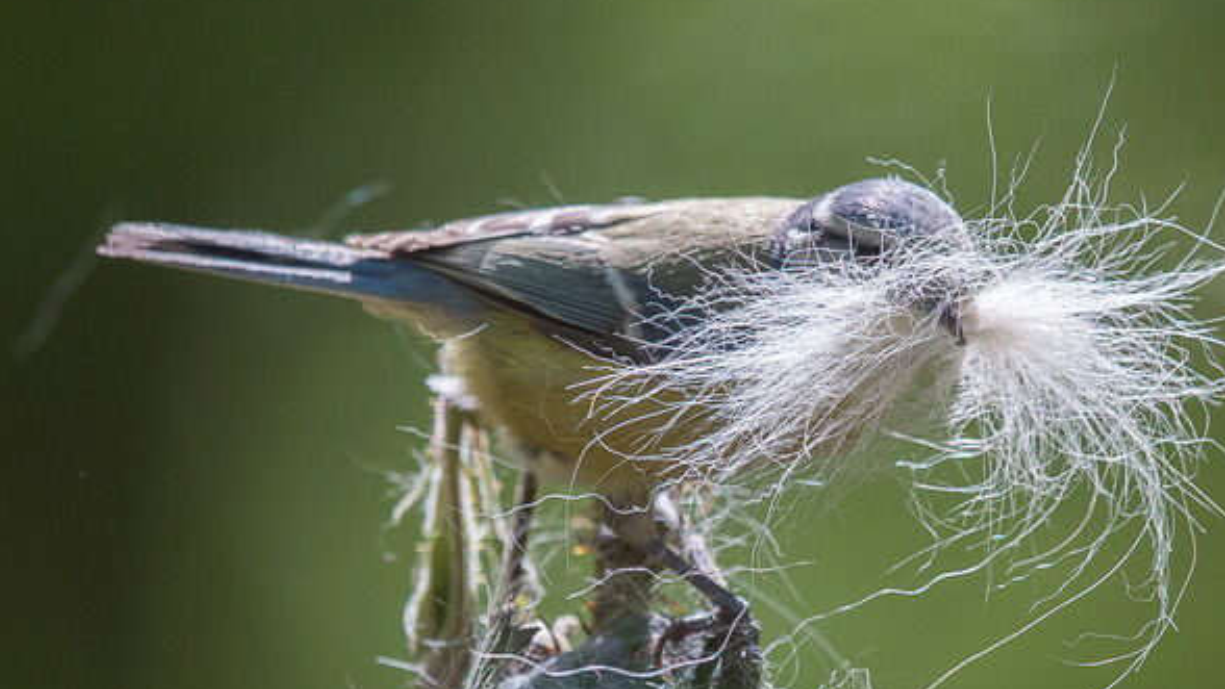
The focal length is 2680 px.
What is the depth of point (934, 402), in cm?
27.9
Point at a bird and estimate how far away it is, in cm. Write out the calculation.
Pixel: (592, 304)
Endpoints: (107, 252), (963, 298)
Size in pixels = sqrt((963 - 107)^2 + (298 - 252)^2) = 857 px
True size: about 11.0 cm
Distance = focal length * true size / size in pixels = 2680 * 11.0 / 857 = 34.4 cm
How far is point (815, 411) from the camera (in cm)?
26.8
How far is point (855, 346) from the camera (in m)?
0.267
